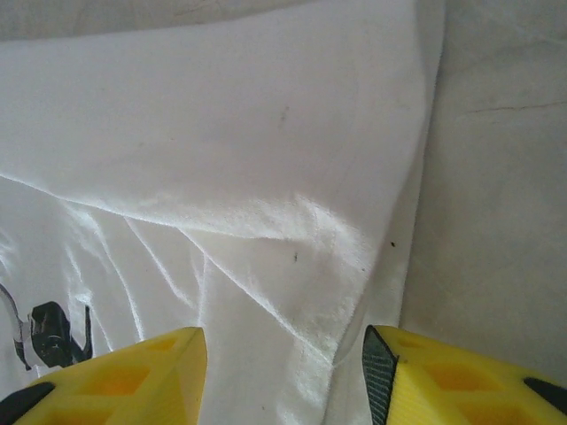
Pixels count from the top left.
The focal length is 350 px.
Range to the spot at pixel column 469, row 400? Depth: 5.9 cm.
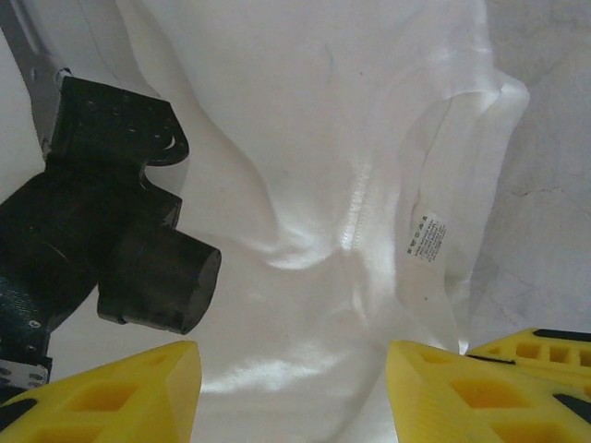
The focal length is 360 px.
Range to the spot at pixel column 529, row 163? Depth: 26.5 cm.
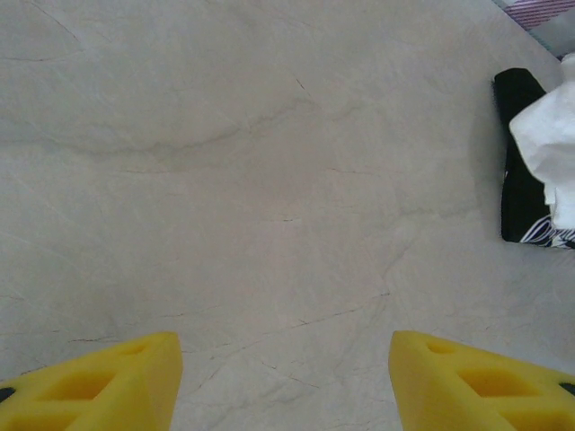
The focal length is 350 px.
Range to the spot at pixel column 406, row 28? Depth: 38.1 cm.
